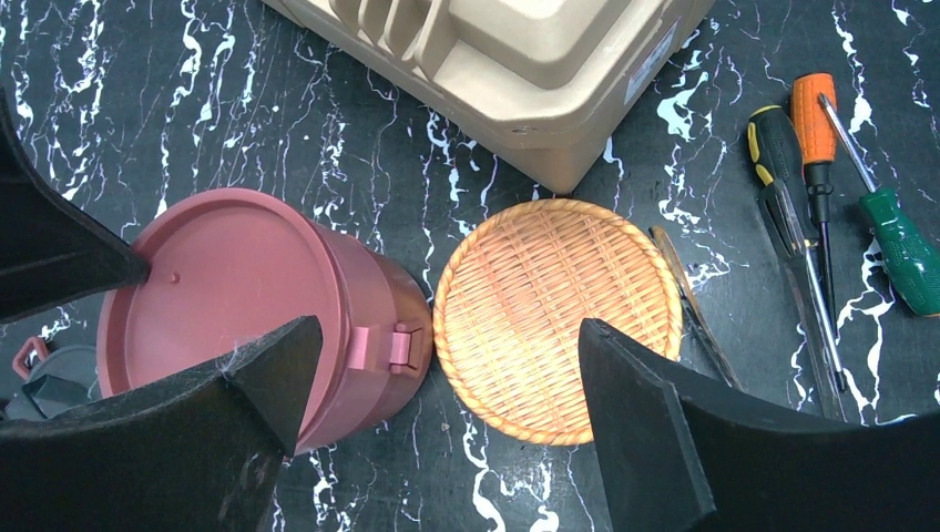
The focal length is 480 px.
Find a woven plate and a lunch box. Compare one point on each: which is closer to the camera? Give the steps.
Woven plate: pixel (555, 316), depth ≈ 36.2 cm
Lunch box: pixel (222, 300), depth ≈ 25.5 cm
Comparison: 25.5 < 36.2
Closer to the camera: lunch box
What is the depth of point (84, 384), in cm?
46.1
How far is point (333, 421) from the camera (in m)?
0.247
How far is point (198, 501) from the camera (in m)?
0.083
